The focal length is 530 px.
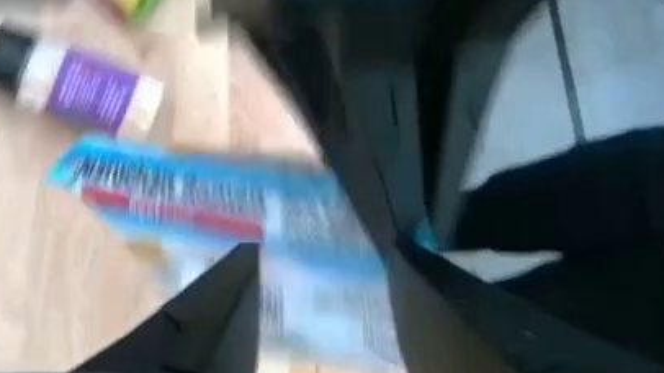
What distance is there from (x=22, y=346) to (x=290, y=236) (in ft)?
0.827

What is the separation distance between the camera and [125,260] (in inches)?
14.08

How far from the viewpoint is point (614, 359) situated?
6.5cm

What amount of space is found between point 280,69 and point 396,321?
0.222 ft

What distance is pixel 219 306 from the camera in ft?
0.246

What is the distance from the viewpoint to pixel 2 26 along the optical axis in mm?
311

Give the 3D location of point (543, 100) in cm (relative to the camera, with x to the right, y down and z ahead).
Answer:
(85.2, -35.2, 224.8)

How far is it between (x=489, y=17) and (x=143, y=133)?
290 mm

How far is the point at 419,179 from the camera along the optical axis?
124 mm

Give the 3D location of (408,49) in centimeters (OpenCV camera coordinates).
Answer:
(1.6, -3.0, 11.6)

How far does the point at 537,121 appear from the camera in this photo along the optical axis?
2.181 meters

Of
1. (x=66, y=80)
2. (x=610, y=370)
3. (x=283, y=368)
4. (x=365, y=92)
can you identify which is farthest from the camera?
(x=283, y=368)

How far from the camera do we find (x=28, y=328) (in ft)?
1.031

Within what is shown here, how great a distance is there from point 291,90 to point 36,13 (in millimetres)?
323

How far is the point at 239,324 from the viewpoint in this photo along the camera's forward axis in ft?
0.256

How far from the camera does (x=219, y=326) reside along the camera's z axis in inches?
2.70

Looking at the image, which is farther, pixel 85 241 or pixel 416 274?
pixel 85 241

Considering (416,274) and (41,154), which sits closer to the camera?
(416,274)

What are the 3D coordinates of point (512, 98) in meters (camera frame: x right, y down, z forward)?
(0.693, -0.342, 2.131)

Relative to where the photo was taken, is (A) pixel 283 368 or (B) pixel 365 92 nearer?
(B) pixel 365 92

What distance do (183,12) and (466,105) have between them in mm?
368

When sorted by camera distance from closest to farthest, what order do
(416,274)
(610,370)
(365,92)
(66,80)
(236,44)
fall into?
1. (610,370)
2. (416,274)
3. (365,92)
4. (66,80)
5. (236,44)

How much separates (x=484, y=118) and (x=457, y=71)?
1.4 centimetres
